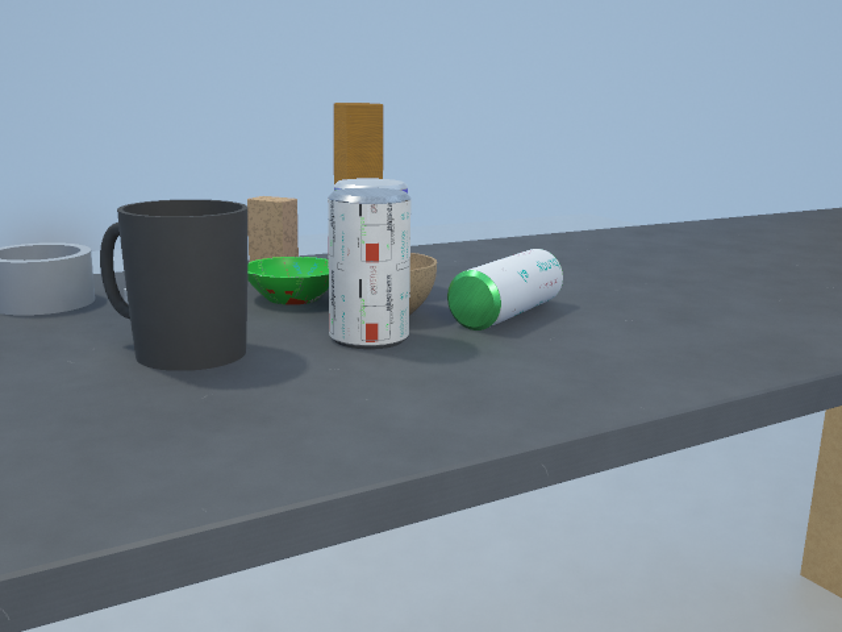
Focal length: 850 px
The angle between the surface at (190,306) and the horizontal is 87°.
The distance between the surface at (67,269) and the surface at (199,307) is 22.7 centimeters.
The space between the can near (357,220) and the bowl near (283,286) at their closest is 7.3 centimeters.
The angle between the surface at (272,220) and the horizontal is 90°.
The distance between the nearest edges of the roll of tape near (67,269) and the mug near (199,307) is 11.3 centimeters.
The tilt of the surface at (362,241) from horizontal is 90°.
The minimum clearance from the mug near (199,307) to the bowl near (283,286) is 9.4 centimeters.
